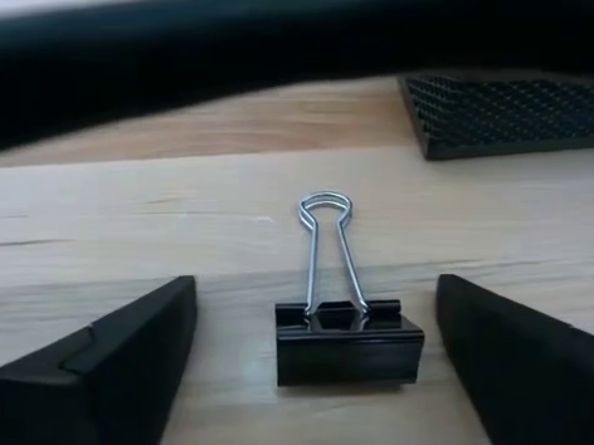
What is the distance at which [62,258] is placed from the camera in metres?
0.108

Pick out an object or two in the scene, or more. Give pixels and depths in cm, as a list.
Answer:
- small black binder clip (350, 343): 8.6 cm

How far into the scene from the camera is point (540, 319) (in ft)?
0.261

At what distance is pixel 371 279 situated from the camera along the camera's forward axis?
0.348 ft

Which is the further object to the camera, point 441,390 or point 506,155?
point 506,155

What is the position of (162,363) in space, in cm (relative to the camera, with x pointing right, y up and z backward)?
(-2.8, -2.9, -8.3)

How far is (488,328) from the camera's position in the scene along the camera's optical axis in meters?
0.085

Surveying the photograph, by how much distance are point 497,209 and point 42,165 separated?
5.40 inches

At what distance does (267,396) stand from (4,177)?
0.102 meters

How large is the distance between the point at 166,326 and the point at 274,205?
0.047 m

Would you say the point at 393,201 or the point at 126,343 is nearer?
the point at 126,343

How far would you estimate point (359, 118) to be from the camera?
5.29 inches

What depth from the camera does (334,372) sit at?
0.291 feet

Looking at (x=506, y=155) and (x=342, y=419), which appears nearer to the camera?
(x=342, y=419)

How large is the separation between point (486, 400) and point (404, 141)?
0.077 metres

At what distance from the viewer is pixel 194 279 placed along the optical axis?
106mm

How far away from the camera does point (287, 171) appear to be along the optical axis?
12.3 centimetres

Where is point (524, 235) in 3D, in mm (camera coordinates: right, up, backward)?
(63, -4, -115)
